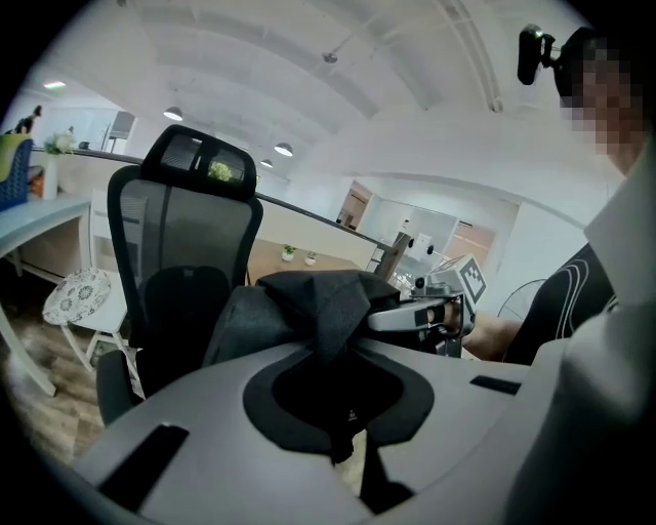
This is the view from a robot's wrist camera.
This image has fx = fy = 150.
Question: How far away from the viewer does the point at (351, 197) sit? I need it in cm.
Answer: About 423.7 centimetres.

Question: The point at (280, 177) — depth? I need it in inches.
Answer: It's roughly 198.8 inches from the lens.

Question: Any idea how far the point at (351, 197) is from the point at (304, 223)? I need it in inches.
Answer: It's about 140.9 inches.

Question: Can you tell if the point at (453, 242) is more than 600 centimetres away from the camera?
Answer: no

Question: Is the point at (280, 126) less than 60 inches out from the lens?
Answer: no

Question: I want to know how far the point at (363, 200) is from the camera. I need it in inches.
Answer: 174.4 inches or so.

